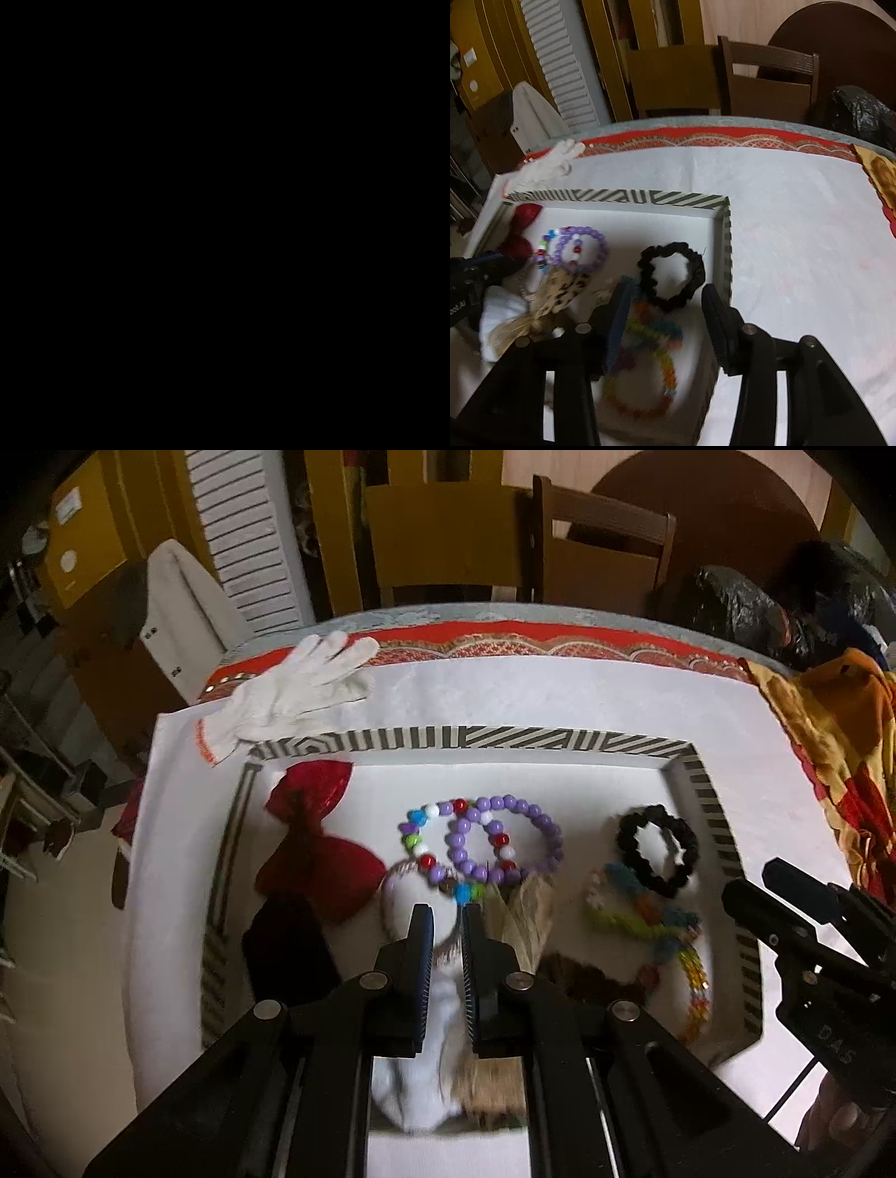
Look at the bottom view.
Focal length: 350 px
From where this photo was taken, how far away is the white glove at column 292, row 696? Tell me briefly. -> Around 269 mm.
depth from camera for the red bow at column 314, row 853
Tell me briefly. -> I'd estimate 192 mm.
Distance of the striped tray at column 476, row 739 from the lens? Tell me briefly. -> 218 mm.
